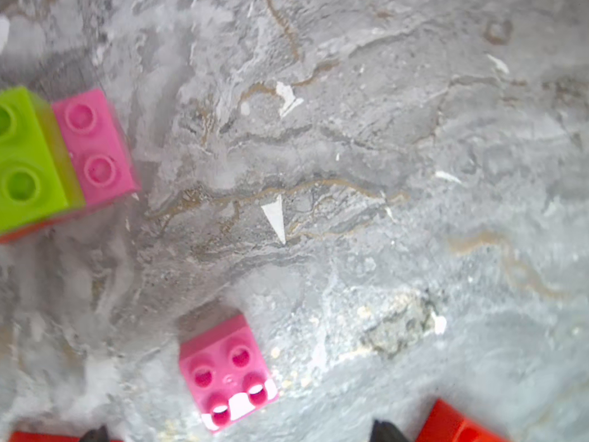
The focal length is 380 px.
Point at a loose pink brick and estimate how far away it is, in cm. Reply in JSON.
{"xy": [228, 373], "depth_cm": 14.8}
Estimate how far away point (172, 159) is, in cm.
15.8
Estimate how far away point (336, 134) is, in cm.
16.5
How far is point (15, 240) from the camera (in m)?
0.153
